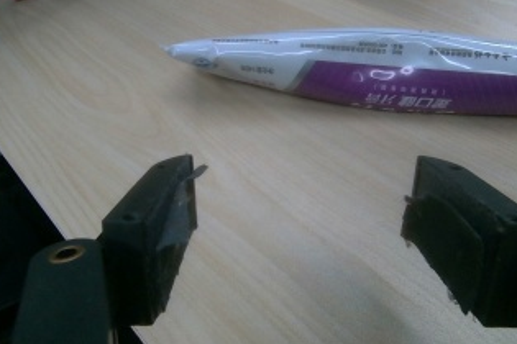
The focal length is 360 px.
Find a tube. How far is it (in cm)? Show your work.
Location: (416, 72)
Endpoints: (389, 111), (394, 30)
Size in pixels = sqrt((394 - 389)^2 + (111 - 30)^2) = 81 px
Real size: about 3.7 cm
Distance = focal length * real size / size in pixels = 360 * 3.7 / 81 = 16.4 cm
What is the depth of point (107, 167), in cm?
18.0
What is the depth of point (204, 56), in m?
0.175
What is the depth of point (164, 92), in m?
0.207
